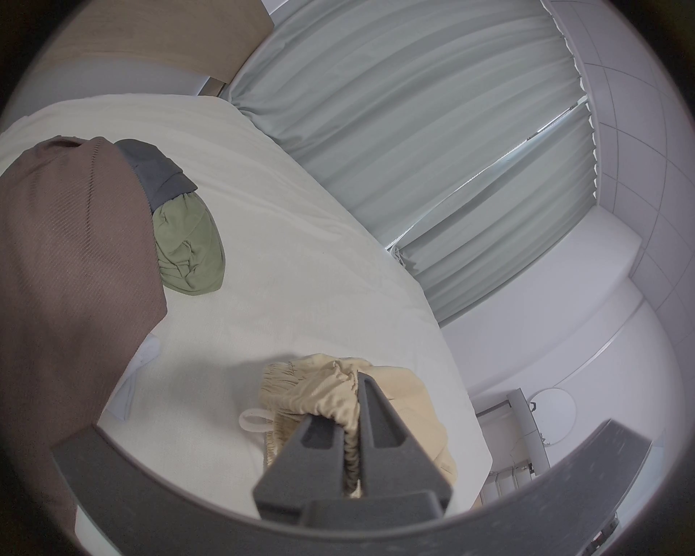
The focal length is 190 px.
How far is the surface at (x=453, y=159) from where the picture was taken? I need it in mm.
961
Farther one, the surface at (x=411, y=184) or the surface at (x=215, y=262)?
surface at (x=411, y=184)
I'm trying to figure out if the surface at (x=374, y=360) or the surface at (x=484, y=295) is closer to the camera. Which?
surface at (x=374, y=360)
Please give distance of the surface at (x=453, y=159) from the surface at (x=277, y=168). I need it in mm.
1043
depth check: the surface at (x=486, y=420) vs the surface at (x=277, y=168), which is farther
surface at (x=486, y=420)
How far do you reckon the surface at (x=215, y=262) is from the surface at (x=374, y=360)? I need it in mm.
354
